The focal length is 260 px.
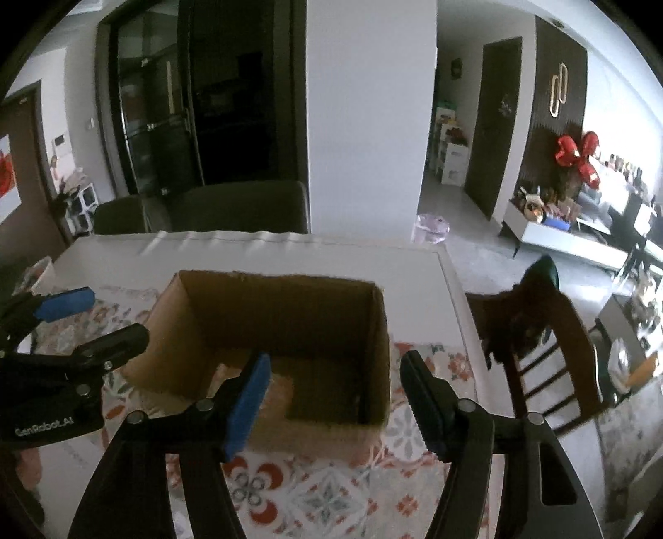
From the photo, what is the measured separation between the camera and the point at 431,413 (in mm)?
70

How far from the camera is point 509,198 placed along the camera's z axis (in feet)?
6.24

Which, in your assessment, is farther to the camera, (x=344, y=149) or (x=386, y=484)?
(x=344, y=149)

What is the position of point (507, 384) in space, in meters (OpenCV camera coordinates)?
(0.378, 0.218, 0.439)

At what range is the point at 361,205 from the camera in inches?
53.19

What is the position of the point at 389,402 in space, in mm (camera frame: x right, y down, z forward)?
(37, 80, 159)

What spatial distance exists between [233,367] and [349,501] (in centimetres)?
23.6

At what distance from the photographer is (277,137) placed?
126.0 centimetres

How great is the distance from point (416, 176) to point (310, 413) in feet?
4.13

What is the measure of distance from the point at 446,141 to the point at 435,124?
403mm

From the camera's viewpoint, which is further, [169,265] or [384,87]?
[384,87]

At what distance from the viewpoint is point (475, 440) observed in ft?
0.17

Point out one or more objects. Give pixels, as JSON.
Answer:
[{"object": "wooden chair", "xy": [539, 353]}]

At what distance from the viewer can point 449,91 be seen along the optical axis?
9.024 ft

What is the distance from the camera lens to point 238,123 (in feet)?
3.99

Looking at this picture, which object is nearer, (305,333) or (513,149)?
(305,333)

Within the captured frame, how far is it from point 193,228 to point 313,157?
78.6 cm

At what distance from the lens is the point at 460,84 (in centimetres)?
250.1
